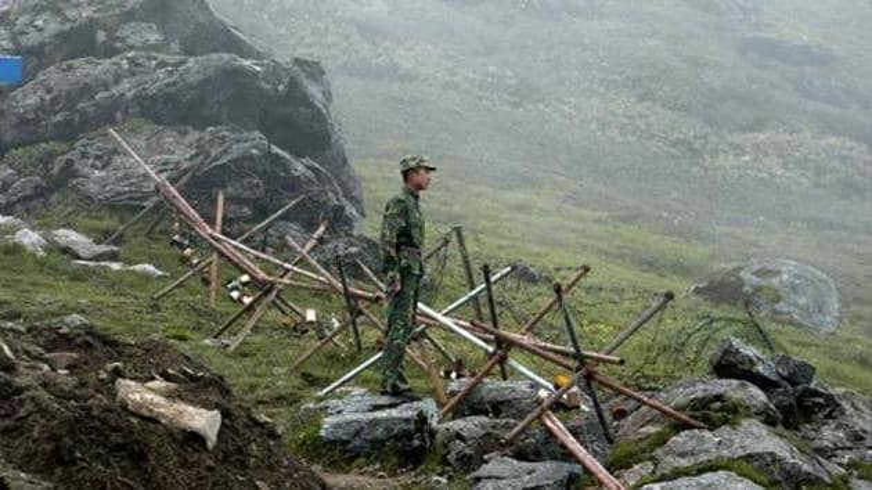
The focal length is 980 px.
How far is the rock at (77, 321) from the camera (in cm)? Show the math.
Endpoints: (61, 322), (89, 320)
Physical size ≈ 31.7 cm
Size in the image = √((89 - 61)² + (322 - 320)²) = 28 px
Depth = focal length × physical size / size in the image = 980 × 31.7 / 28 = 1109.5 cm
